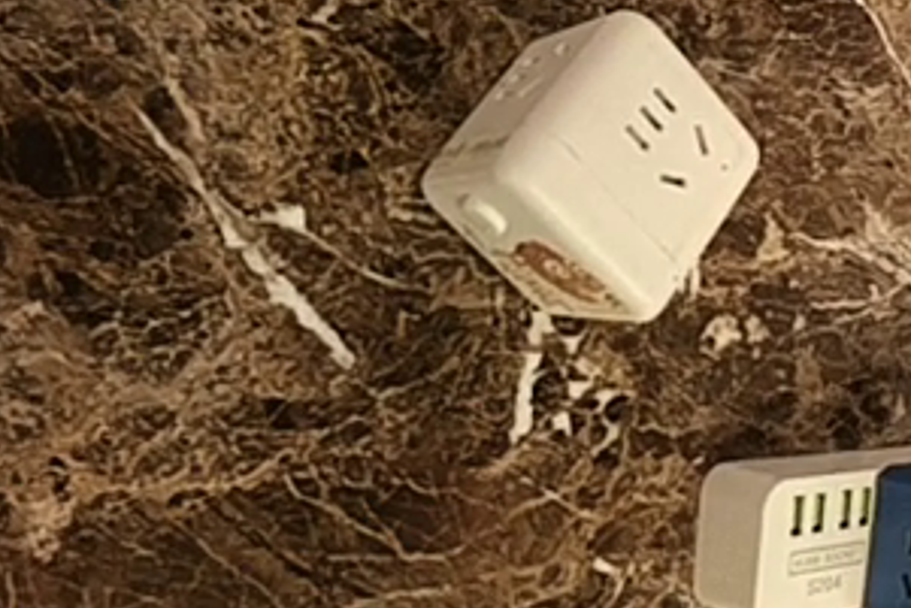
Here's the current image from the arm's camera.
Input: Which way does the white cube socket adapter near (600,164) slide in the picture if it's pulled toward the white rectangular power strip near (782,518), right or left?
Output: Right
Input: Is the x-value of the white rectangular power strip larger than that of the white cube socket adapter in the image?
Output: Yes
